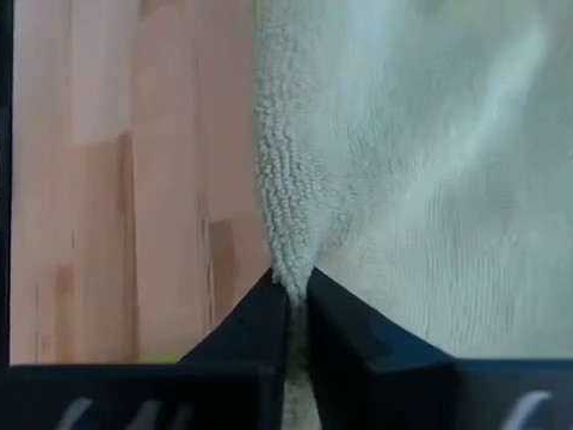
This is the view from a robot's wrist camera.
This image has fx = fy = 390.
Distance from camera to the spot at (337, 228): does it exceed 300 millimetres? Nope
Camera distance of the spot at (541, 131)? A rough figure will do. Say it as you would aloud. One hundred fifty-six millimetres
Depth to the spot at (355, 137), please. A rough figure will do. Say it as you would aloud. One hundred sixty millimetres
